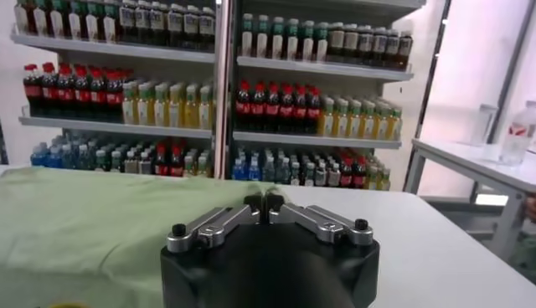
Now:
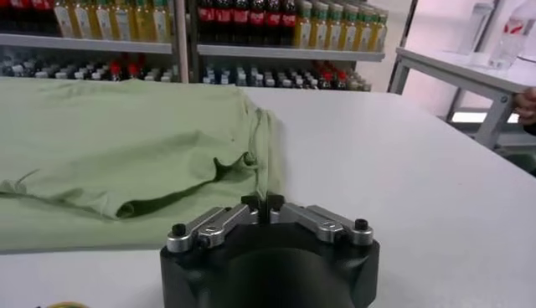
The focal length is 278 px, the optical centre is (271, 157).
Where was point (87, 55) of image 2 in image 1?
[138, 137]
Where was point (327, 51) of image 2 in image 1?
[348, 139]
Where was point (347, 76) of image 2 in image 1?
[367, 160]
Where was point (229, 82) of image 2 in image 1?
[258, 165]
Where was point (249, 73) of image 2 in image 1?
[277, 156]
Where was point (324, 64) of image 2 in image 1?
[345, 149]
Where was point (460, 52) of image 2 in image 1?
[472, 143]
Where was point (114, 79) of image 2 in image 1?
[158, 158]
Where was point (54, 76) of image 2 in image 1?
[110, 155]
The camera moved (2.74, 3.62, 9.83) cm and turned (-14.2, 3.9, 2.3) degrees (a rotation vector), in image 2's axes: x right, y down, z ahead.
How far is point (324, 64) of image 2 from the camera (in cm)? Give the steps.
Same point in image 1: (345, 149)
Lens distortion: small
Without the rotation = (345, 149) rotated by (14.2, -3.9, -2.3) degrees = (326, 76)
Parallax in y = 76 - 64 = 12 px
Pixels from centre = 76 - 157 = -81 px
Depth = (focal length × move down - pixels from centre × move ahead) / parallax = (278 × 3.62 - (-81) × 9.83) / 12 = (1006.36 - (-796.23)) / 12 = 1802.59 / 12 = 150.2 cm
